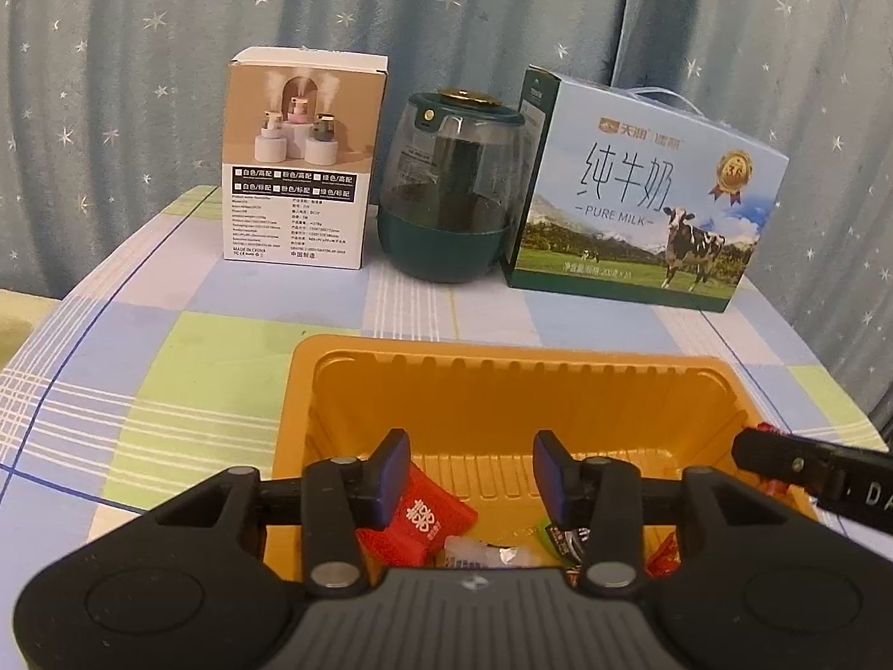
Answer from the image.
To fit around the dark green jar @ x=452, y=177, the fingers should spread 12 centimetres.
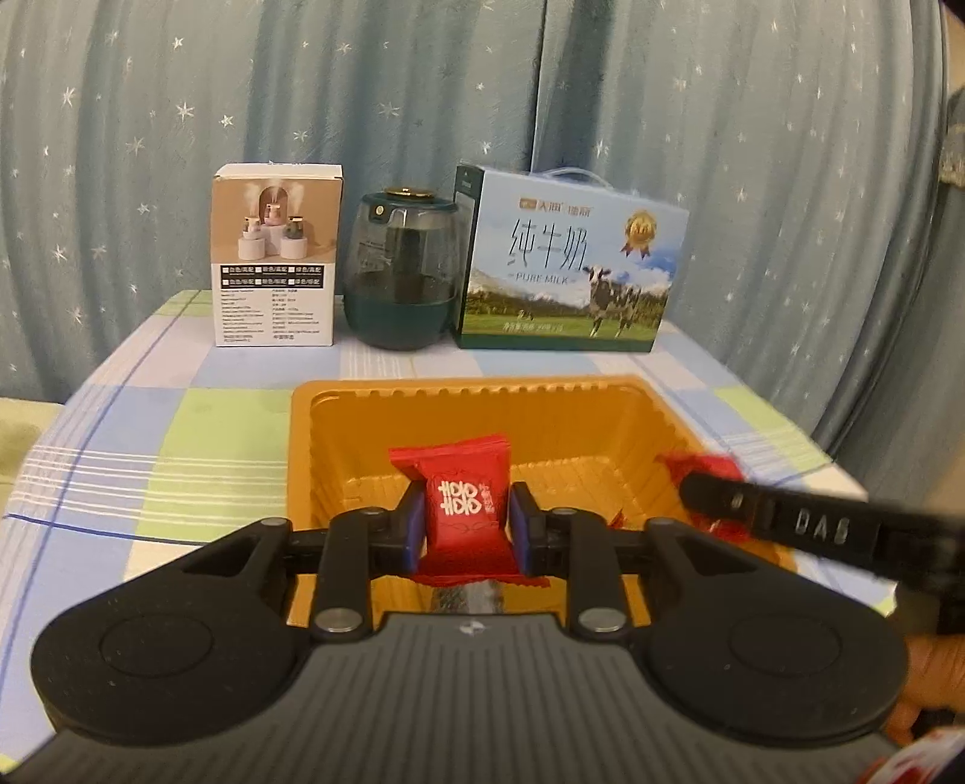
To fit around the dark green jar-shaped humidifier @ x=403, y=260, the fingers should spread 12 centimetres.
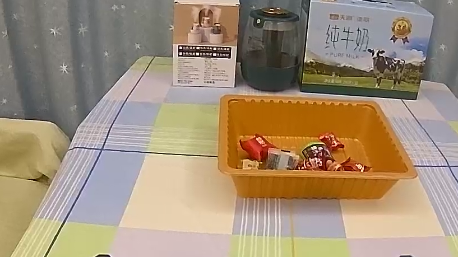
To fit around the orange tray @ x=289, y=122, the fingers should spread 28 centimetres.
